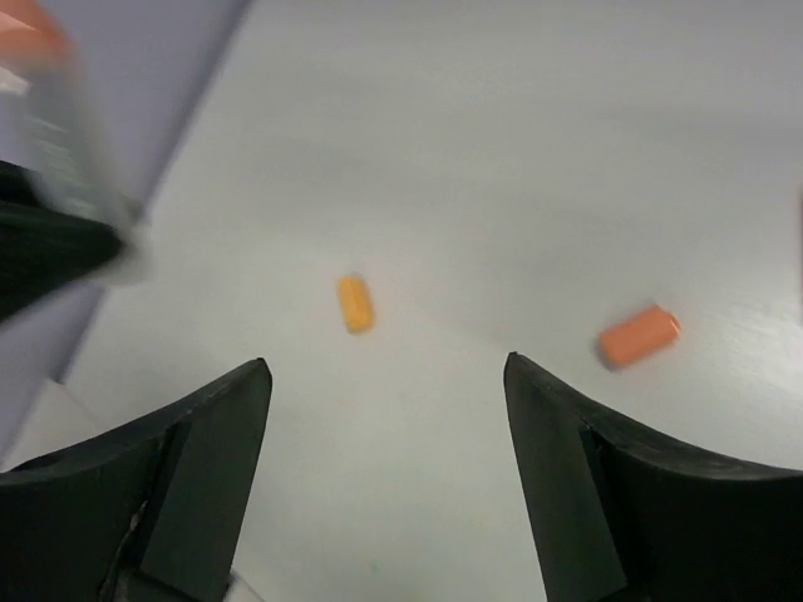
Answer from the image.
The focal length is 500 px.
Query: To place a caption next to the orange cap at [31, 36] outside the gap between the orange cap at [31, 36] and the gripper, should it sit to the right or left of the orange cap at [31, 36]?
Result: left
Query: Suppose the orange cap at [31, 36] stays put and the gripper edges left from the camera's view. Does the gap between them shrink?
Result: yes
